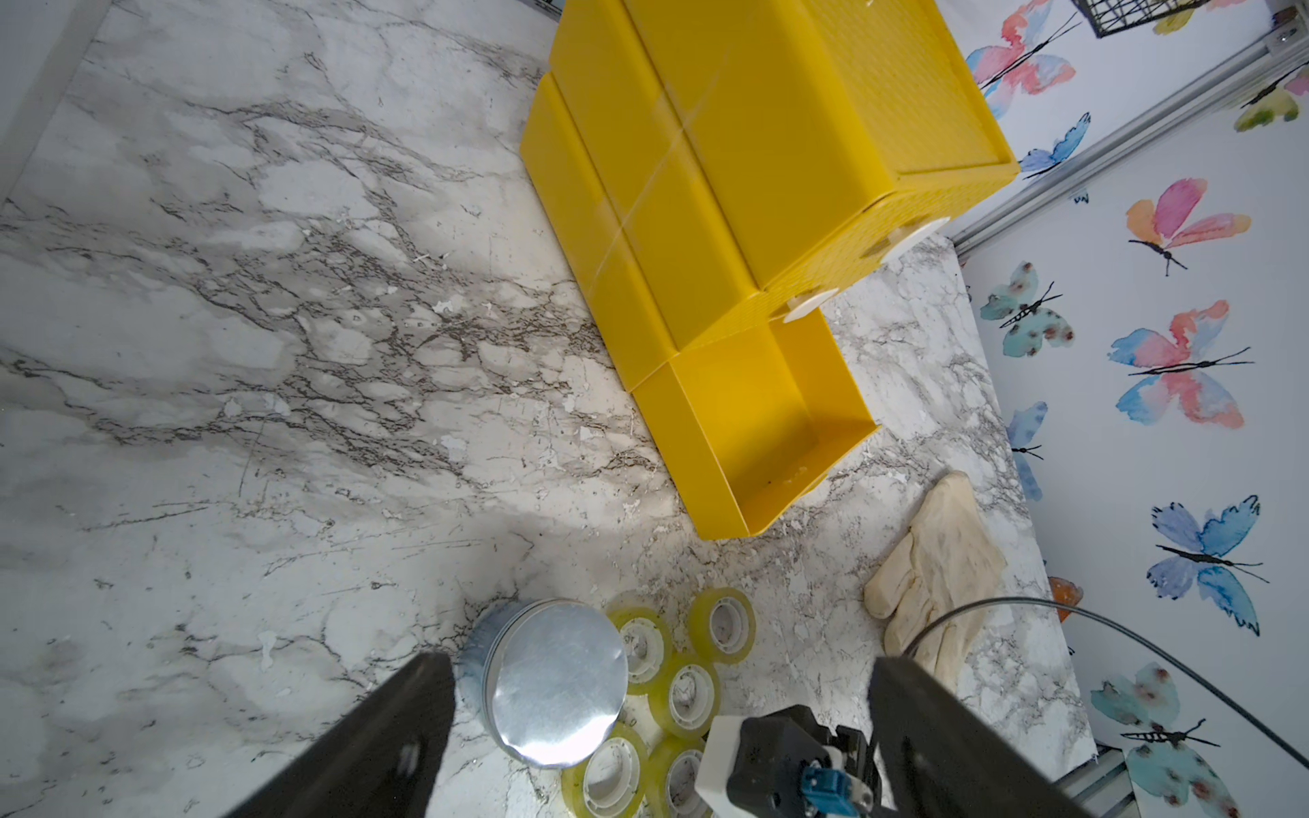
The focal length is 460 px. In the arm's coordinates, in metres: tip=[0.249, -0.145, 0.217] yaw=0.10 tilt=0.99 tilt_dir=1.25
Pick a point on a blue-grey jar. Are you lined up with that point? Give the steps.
Blue-grey jar: pixel (553, 680)
Spot straight below the gripper: (503, 649)
Error right in the image: about 0.022 m
Error up in the image: about -0.012 m
Image right, in the arm's axes = (cos(yaw), sin(yaw)) = (cos(0.10), sin(0.10)) = (0.995, 0.100)
Image up, in the arm's axes = (-sin(yaw), cos(yaw)) = (-0.100, 0.995)
Move = error right * image right + error up * image up = 0.022 * (0.995, 0.100) + (-0.012) * (-0.100, 0.995) = (0.023, -0.010) m
Goal = tip + move = (0.249, -0.145) + (0.023, -0.010) = (0.272, -0.155) m
Length of the move = sqrt(0.023^2 + (-0.010)^2) = 0.025 m
Lined up (within 0.02 m)? 0.025 >= 0.02, so no
